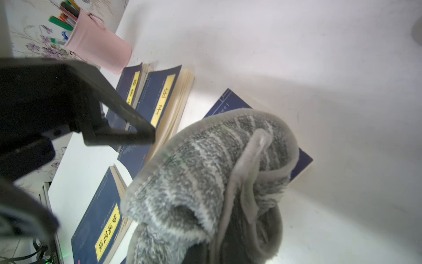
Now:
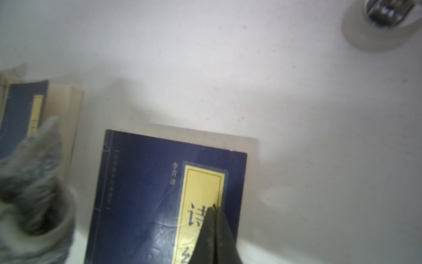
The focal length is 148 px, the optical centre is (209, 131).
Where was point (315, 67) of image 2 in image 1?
[374, 60]
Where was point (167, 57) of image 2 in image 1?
[254, 55]
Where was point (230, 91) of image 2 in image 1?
[300, 77]
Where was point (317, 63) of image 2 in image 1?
[376, 57]
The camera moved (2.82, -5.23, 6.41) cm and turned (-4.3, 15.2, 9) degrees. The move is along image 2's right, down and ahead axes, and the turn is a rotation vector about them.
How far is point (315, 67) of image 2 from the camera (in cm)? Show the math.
In image 1: (374, 60)
Lens distortion: small, but non-square pixels can throw off triangulation
Estimated depth ≈ 10.1 cm
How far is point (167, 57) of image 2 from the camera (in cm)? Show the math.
In image 1: (254, 55)
Lens distortion: small, but non-square pixels can throw off triangulation
Estimated depth ≈ 13.4 cm
